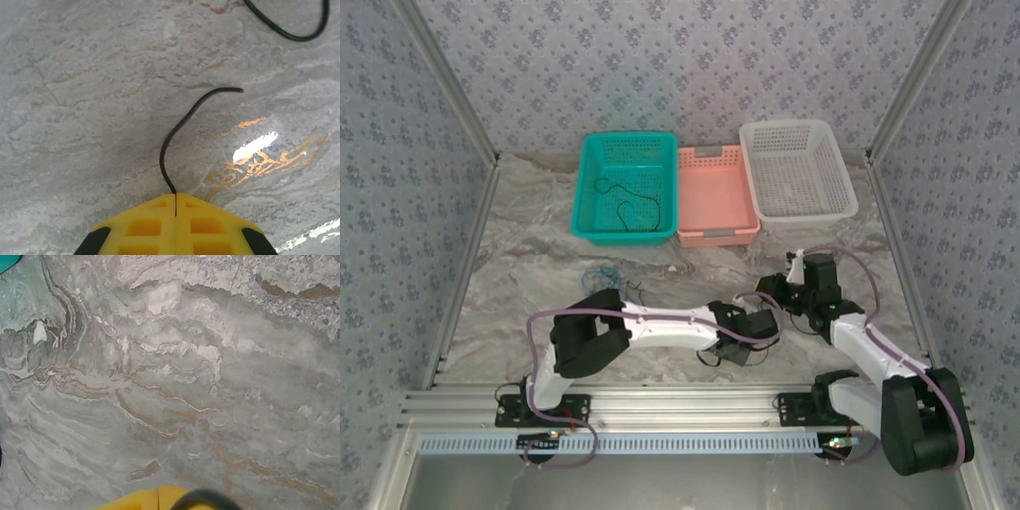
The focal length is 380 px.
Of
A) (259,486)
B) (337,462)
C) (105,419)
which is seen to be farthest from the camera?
(105,419)

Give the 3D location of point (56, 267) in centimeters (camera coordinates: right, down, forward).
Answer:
(-8.5, -8.6, 27.1)

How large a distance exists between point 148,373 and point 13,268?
0.658 ft

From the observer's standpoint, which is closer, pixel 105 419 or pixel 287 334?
pixel 287 334

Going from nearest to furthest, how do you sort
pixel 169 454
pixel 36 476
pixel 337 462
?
pixel 337 462 < pixel 169 454 < pixel 36 476

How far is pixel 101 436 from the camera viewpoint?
227mm

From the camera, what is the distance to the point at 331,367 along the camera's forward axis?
135 mm

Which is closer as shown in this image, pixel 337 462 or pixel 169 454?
pixel 337 462

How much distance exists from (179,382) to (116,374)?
50 millimetres

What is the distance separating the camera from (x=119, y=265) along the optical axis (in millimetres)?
220

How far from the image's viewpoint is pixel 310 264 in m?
0.141

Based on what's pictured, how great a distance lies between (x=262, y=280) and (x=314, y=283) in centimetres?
2.2

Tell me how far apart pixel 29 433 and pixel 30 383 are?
39 mm

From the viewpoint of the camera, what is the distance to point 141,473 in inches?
7.99

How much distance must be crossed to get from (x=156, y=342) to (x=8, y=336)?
189 mm

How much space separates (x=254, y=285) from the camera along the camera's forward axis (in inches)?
6.19

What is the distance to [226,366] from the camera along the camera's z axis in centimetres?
16.6

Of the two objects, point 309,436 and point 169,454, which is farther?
point 169,454

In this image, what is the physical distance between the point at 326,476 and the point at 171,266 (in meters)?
0.121

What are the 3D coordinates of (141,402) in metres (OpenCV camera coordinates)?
(-0.016, 0.011, 0.204)

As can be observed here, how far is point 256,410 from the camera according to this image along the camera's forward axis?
6.14 inches

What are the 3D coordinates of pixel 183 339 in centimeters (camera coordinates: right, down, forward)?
(0.6, -2.1, 18.4)

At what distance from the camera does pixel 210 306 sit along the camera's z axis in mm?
173
